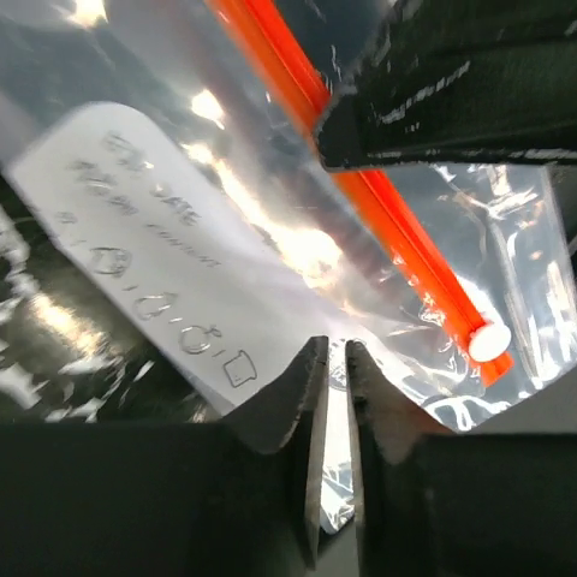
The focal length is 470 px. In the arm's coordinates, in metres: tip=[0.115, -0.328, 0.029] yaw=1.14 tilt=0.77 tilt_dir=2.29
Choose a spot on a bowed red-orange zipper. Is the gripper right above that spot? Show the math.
Bowed red-orange zipper: at (254, 23)
Where the gripper would land: (337, 353)
Gap right in the picture ≈ -0.029 m
Gap up in the picture ≈ 0.086 m
Picture right, in the arm's axes = (cos(yaw), sin(yaw)) = (cos(1.14), sin(1.14)) = (0.418, 0.909)
Picture up, in the arm's axes = (-sin(yaw), cos(yaw)) = (-0.909, 0.418)
Move = gap right * picture right + gap up * picture up = -0.029 * (0.418, 0.909) + 0.086 * (-0.909, 0.418) = (-0.090, 0.010) m
New position = tip + move = (0.115, -0.328) + (-0.090, 0.010) = (0.025, -0.318) m
Distance to move = sqrt((-0.090)^2 + 0.010^2) = 0.091 m
Lined up (within 0.02 m)? 0.091 >= 0.02, so no
